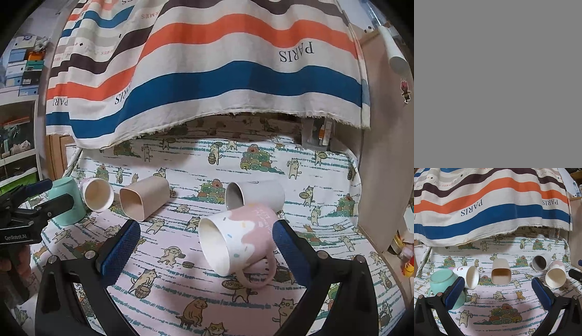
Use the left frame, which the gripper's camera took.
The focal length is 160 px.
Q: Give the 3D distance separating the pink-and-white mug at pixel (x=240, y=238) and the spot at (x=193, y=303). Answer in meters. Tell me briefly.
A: distance from the pink-and-white mug at pixel (x=240, y=238) to the spot at (x=193, y=303) is roughly 0.10 m
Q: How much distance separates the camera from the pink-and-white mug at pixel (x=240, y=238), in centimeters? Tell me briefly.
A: Along the camera's viewing axis, the pink-and-white mug at pixel (x=240, y=238) is 16 cm out.
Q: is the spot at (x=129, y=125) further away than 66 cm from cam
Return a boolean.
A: false
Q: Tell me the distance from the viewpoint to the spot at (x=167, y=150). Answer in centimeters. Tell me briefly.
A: The depth of the spot at (x=167, y=150) is 41 cm.
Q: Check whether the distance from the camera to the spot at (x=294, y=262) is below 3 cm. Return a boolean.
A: false
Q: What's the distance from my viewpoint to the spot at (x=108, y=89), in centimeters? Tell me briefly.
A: The estimated depth of the spot at (x=108, y=89) from the camera is 38 cm.
